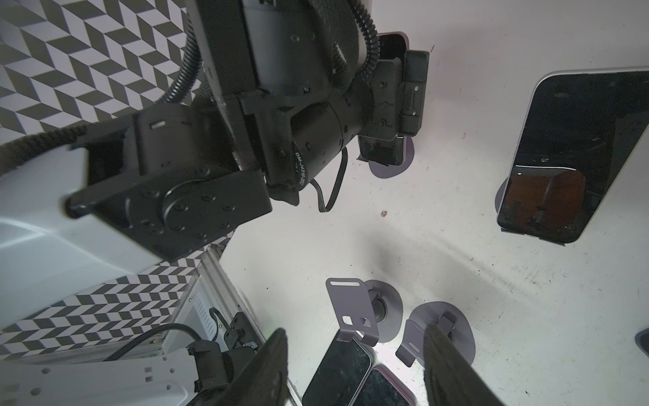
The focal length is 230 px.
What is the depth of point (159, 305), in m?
0.588
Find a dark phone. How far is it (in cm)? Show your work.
Position in the image: (345, 364)
Edges: (318, 367), (357, 388)
Size in pixels = √((357 − 318)² + (388 − 367)²) = 44 px
Actual size ≈ 6.8 cm
Depth = focal length × actual size ÷ size in pixels = 230 × 6.8 ÷ 44 = 35.5 cm
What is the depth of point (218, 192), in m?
0.128
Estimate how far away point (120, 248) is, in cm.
12.1
